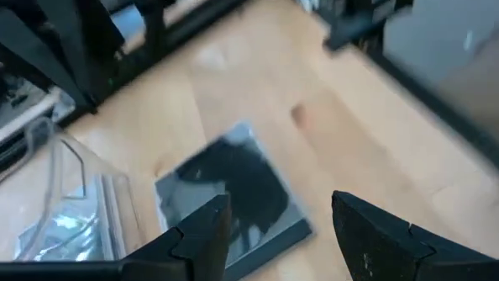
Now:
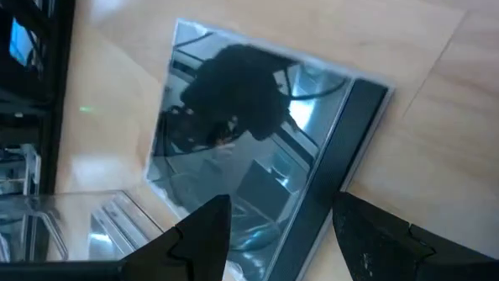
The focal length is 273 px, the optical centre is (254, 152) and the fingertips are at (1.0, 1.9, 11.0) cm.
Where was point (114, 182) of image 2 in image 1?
[121, 166]
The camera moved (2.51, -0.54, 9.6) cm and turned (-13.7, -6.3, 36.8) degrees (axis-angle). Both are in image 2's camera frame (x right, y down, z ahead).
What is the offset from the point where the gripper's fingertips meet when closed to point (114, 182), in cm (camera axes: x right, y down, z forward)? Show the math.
Match in image 1: (121, 166)
Lens distortion: small
Corrected for the turn = (121, 166) rotated by (13.7, 6.3, -36.8) degrees = (169, 169)
Disparity in x = 169 - 114 = 55 px
Pixels from centre = 169 - 254 = -85 px
Depth = (focal length * move right - pixels from centre * move ahead) / disparity = (273 * 2.51 - (-85) * 9.6) / 55 = (685.23 - (-816)) / 55 = 1501.23 / 55 = 27.3 cm
Right of the camera = (x - centre x) * depth / focal length = (114 - 254) * 27.3 / 273 = -14.0 cm
Down from the camera = (y - centre y) * depth / focal length = (182 - 152) * 27.3 / 273 = 3.0 cm
From the fingertips = (right, down, depth) - fingertips = (-14.0, 3.0, 27.3) - (1.0, 1.9, 11.0) = (-15.0, 1.1, 16.3) cm
Is that point where the fingertips would close? no
